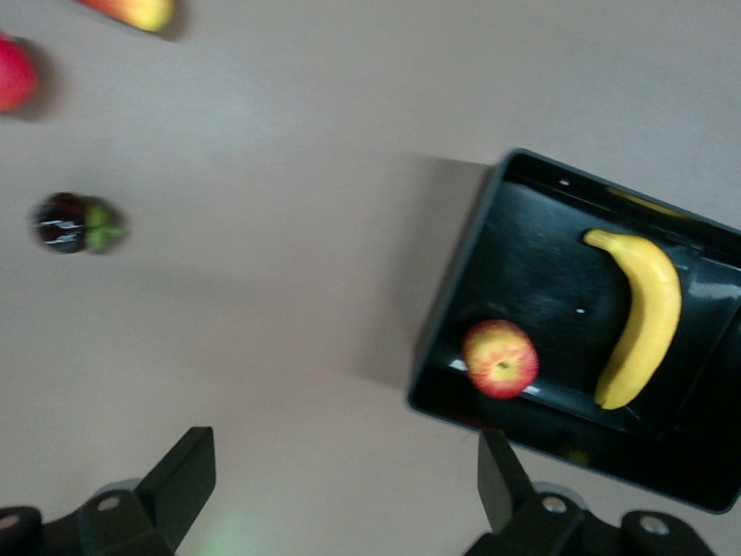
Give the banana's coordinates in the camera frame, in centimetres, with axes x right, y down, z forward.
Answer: 26.3, 6.9, 44.2
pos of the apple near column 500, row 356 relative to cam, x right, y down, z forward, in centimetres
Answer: 12.0, 6.9, 42.4
